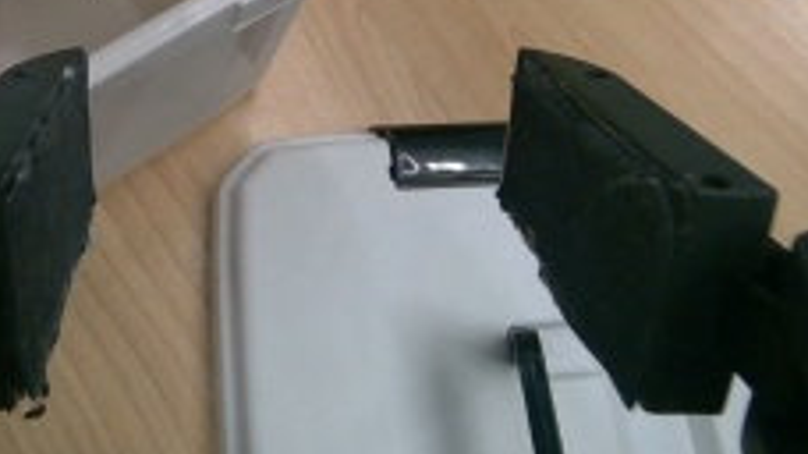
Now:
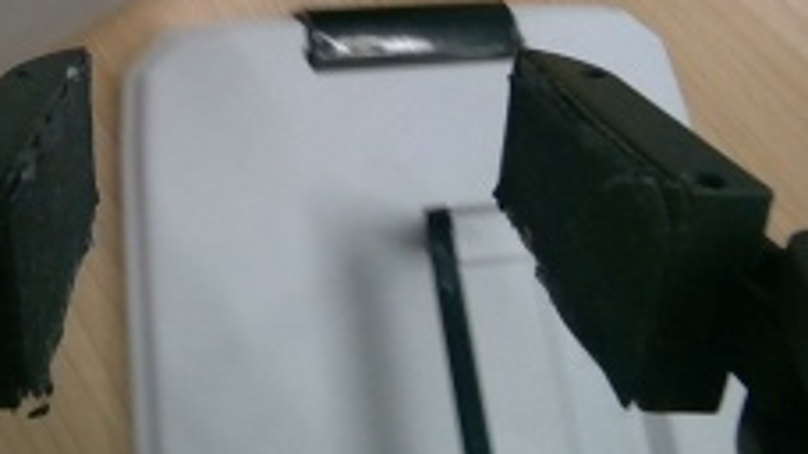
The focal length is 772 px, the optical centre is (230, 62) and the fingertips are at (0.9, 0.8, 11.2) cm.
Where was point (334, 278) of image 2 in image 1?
[418, 389]
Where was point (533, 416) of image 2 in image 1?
out of view
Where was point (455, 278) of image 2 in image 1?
[545, 392]
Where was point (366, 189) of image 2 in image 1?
[448, 303]
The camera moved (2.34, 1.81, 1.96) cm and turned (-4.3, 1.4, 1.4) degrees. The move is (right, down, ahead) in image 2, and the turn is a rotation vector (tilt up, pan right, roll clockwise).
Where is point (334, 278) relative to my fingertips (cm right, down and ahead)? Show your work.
Same point in image 1: (418, 389)
Lens distortion: small
Without the rotation = (418, 389) rotated by (4.3, -1.4, -1.4) degrees = (400, 317)
Shift in x = 400 - 334 = 66 px
Pixels from centre = 400 - 230 = 170 px
Depth = (focal length * move right - pixels from centre * move ahead) / shift = (772 * 2.34 - 170 * 1.96) / 66 = (1806.48 - 333.2) / 66 = 1473.28 / 66 = 22.3 cm
Right of the camera = (x - centre x) * depth / focal length = (334 - 230) * 22.3 / 772 = 3.0 cm
Down from the camera = (y - centre y) * depth / focal length = (278 - 62) * 22.3 / 772 = 6.2 cm
Offset = (right, down, depth) - fingertips = (3.0, 6.2, 22.3) - (0.9, 0.8, 11.2) = (2.1, 5.4, 11.1) cm
Is that point where the fingertips would close? no
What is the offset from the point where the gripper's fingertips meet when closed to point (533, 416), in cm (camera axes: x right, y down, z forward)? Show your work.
Same point in image 1: out of view, so can't triangulate
Estimated depth ~ 21.0 cm
Right of the camera = (x - centre x) * depth / focal length = (533 - 230) * 21.0 / 772 = 8.2 cm
Down from the camera = (y - centre y) * depth / focal length = (416 - 62) * 21.0 / 772 = 9.6 cm
Offset = (right, down, depth) - fingertips = (8.2, 9.6, 21.0) - (0.9, 0.8, 11.2) = (7.3, 8.8, 9.8) cm
Is that point where the fingertips would close? no
